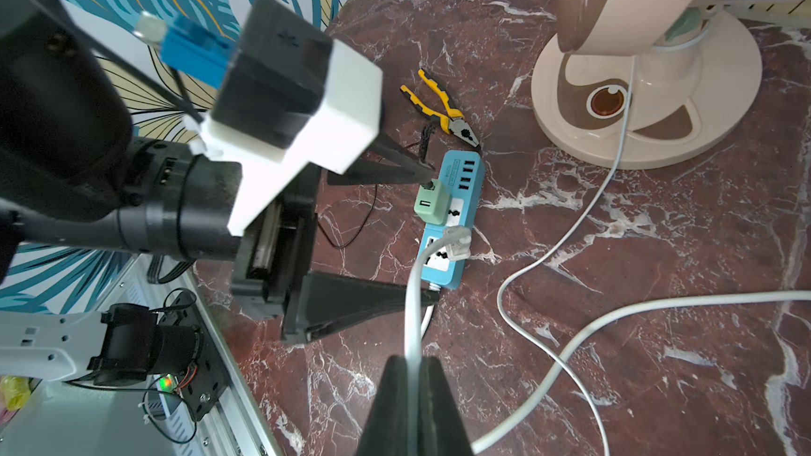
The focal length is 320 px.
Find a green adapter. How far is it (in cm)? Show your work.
Position in the image: (433, 199)
Edges: (427, 223), (437, 179)
Size in pixels = sqrt((437 - 427)^2 + (223 - 179)^2) = 45 px
Physical size ≈ 4.8 cm
Depth = focal length * physical size / size in pixels = 320 * 4.8 / 45 = 34.1 cm
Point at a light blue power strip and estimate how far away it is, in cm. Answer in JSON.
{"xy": [462, 175], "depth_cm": 39.8}
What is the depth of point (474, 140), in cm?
42.6
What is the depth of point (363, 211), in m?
0.478
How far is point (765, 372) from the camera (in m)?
0.255
